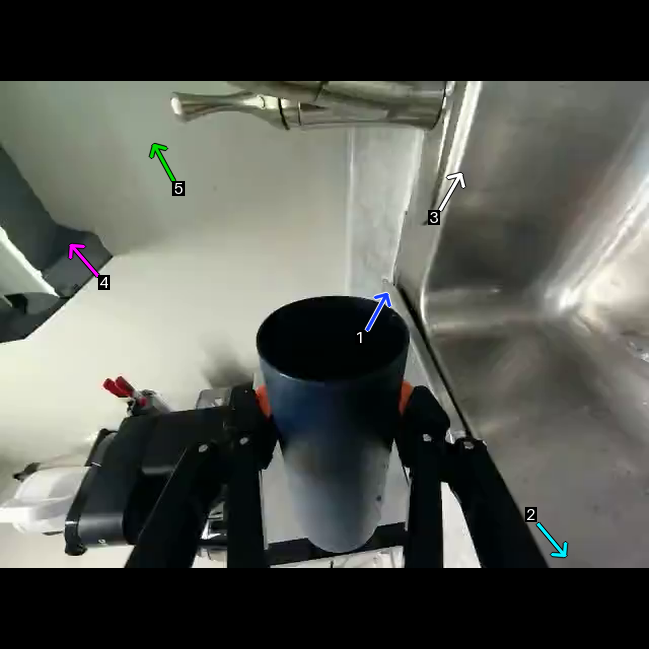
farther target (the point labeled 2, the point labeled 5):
The point labeled 5.
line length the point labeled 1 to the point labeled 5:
16.7 inches.
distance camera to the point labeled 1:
18.7 inches.
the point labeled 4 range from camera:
14.4 inches.
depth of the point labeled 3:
10.3 inches.
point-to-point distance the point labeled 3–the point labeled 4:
21.8 inches.
